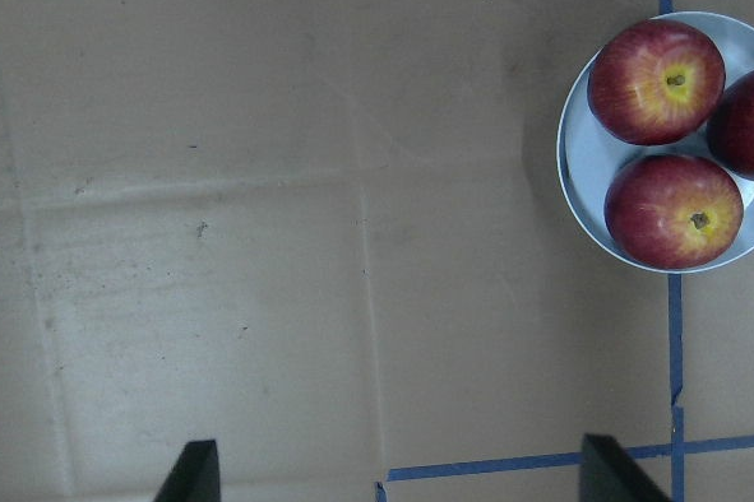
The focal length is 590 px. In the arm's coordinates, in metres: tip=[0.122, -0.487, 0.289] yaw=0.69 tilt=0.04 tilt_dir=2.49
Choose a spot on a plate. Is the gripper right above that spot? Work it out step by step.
Plate: pixel (592, 156)
Where the gripper would land: (373, 292)
Error right in the picture ≈ 0.162 m
Error up in the picture ≈ 0.100 m
Picture right, in the arm's axes = (cos(yaw), sin(yaw)) = (cos(0.69), sin(0.69)) = (0.771, 0.637)
Picture up, in the arm's axes = (-sin(yaw), cos(yaw)) = (-0.637, 0.771)
Move = error right × picture right + error up × picture up = 0.162 × (0.771, 0.637) + 0.100 × (-0.637, 0.771) = (0.061, 0.180) m
Target = tip + move = (0.122, -0.487) + (0.061, 0.180) = (0.183, -0.307) m
Length of the move = √(0.061² + 0.180²) = 0.190 m
Lined up (within 0.02 m)? 0.190 ≥ 0.02, so no
